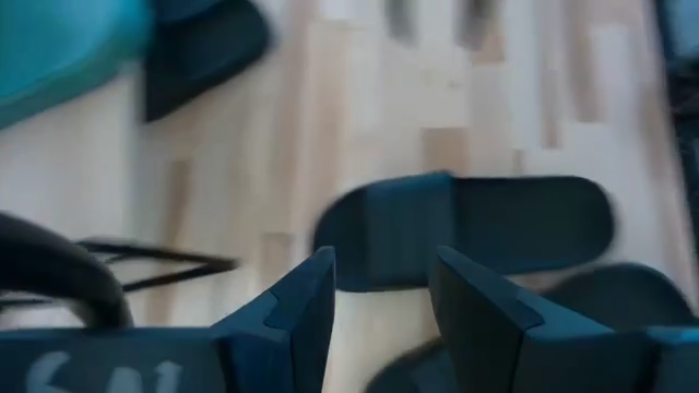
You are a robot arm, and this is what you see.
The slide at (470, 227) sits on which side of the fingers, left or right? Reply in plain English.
In the photo, the slide at (470, 227) is found to the right of the gripper.

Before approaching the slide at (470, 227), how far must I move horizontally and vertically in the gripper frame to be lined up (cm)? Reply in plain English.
To center the slide at (470, 227) on the tool axis, the gripper moves 9.5 centimeters right and 7.5 centimeters down.

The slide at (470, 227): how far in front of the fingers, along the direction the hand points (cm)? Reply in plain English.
Projected onto the approach axis, the distance from the fingertips to the slide at (470, 227) comes to 19.2 centimeters.

